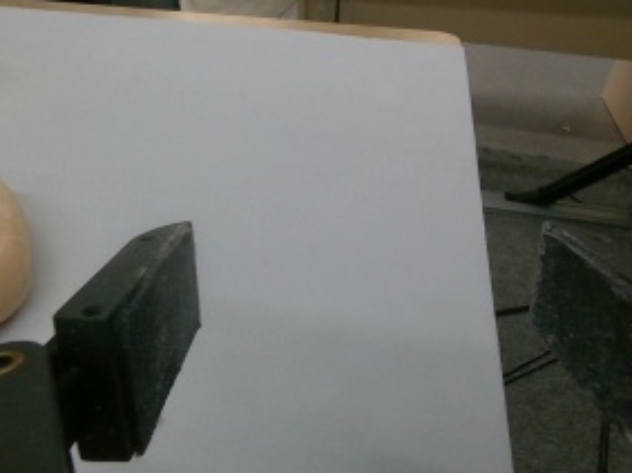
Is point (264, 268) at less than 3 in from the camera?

no

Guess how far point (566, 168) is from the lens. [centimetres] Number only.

105.2

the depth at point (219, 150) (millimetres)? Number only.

246

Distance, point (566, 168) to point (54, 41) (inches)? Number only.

39.7

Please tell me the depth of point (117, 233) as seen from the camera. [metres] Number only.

0.196

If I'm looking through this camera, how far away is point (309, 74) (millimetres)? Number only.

320

